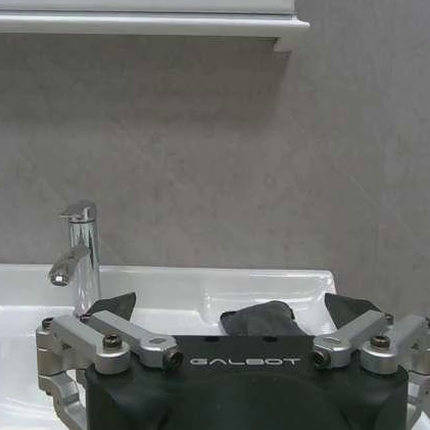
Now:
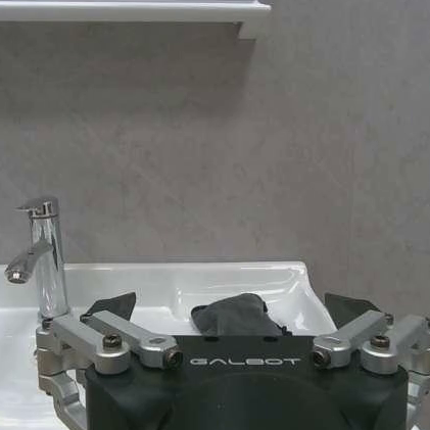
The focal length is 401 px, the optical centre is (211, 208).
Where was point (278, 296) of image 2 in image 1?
[306, 304]
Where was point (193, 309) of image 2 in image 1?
[222, 315]
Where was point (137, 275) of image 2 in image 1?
[168, 278]
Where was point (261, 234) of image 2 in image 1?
[290, 242]
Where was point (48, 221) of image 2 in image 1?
[86, 225]
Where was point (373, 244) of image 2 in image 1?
[400, 255]
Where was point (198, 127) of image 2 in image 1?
[231, 137]
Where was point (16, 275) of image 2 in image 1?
[59, 278]
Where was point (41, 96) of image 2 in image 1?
[81, 104]
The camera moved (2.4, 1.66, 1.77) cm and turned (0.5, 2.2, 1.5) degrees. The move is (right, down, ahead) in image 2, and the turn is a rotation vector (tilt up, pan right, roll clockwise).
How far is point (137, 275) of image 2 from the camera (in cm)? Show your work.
Match in image 1: (168, 278)
Lens distortion: small
Without the rotation = (168, 278) rotated by (-0.5, -2.2, -1.5) degrees = (154, 283)
Shift in x = 154 − 137 = 17 px
Pixels from centre = 154 − 211 = -57 px
Depth = (focal length × move right − pixels from centre × move ahead) ÷ shift = (401 × 2.4 − (-57) × 1.77) ÷ 17 = (962.4 − (-100.89)) ÷ 17 = 1063.29 ÷ 17 = 62.5 cm
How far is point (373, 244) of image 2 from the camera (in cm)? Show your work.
Match in image 1: (400, 255)
Lens distortion: small
Without the rotation = (400, 255) rotated by (-0.5, -2.2, -1.5) degrees = (383, 253)
Shift in x = 383 − 373 = 10 px
Pixels from centre = 383 − 211 = 172 px
Depth = (focal length × move right − pixels from centre × move ahead) ÷ shift = (401 × 2.4 − 172 × 1.77) ÷ 10 = (962.4 − 304.44) ÷ 10 = 657.96 ÷ 10 = 65.8 cm
